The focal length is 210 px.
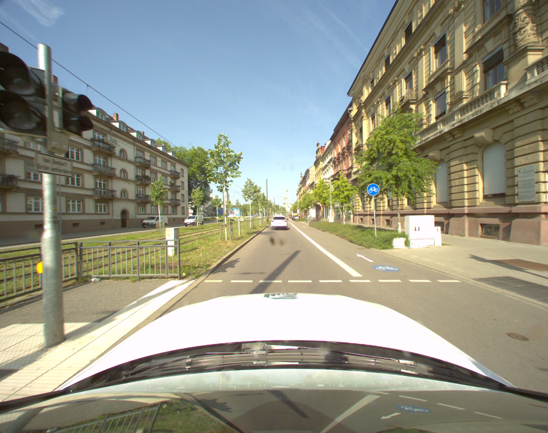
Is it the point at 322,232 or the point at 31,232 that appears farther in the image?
the point at 31,232

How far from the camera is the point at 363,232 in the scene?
12299 mm

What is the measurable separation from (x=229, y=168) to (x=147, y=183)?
3281 centimetres

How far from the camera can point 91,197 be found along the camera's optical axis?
88.2 feet

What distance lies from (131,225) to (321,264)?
3746 cm

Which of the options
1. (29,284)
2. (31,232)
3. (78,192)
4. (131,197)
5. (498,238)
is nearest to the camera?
(29,284)

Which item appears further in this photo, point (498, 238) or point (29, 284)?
point (498, 238)

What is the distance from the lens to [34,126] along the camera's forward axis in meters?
2.26

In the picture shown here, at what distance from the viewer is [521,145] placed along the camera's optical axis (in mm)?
8929

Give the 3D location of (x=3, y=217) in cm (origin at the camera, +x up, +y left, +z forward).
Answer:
(-22, 2458, 1836)

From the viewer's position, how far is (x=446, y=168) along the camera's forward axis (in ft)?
44.7

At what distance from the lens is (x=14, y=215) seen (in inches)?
755

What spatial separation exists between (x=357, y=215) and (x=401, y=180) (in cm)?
1966

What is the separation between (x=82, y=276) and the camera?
16.2 ft

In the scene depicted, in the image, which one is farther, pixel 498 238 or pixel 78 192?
pixel 78 192

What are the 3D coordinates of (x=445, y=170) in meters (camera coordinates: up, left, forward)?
(2.97, -11.20, 13.65)

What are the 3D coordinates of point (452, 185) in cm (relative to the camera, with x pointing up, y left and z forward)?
(182, -1087, 1278)

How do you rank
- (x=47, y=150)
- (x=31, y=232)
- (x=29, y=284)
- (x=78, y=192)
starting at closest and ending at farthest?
(x=47, y=150)
(x=29, y=284)
(x=31, y=232)
(x=78, y=192)

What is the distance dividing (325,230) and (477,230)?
1069 cm

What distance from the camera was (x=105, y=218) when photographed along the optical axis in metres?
28.9

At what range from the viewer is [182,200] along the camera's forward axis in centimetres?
5152

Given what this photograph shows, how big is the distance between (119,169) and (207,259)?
34.7 m

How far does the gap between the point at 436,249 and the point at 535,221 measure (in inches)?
170
